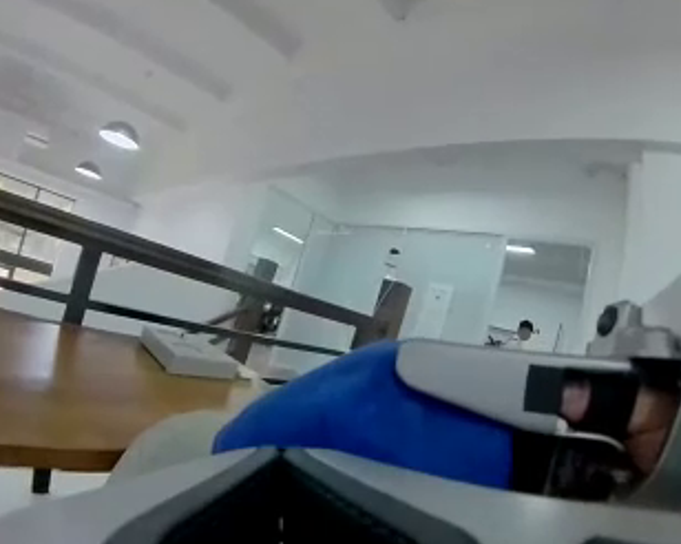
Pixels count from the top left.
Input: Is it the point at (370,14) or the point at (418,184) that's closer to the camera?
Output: the point at (370,14)
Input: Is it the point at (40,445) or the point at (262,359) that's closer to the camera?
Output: the point at (40,445)
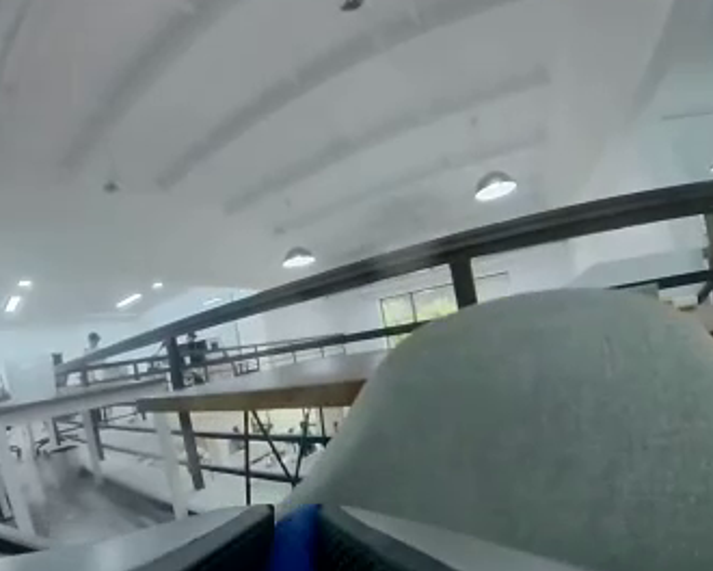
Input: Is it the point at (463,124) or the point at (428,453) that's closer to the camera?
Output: the point at (428,453)
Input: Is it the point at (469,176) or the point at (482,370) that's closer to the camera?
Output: the point at (482,370)
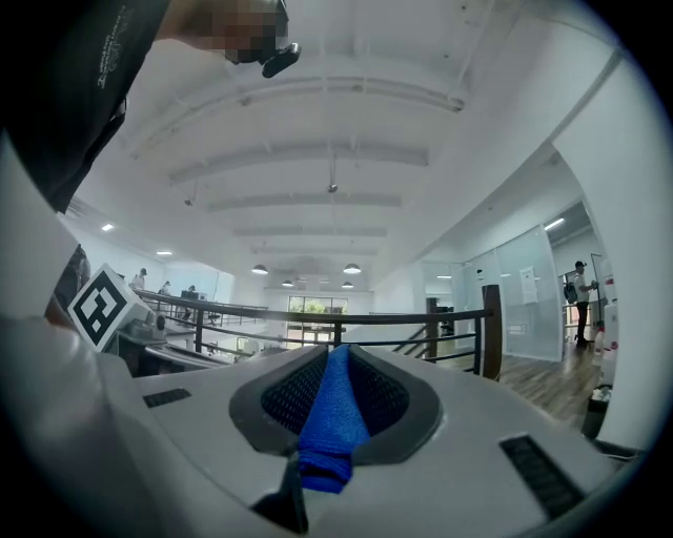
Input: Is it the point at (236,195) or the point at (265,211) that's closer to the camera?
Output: the point at (236,195)
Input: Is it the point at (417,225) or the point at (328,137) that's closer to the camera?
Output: the point at (328,137)
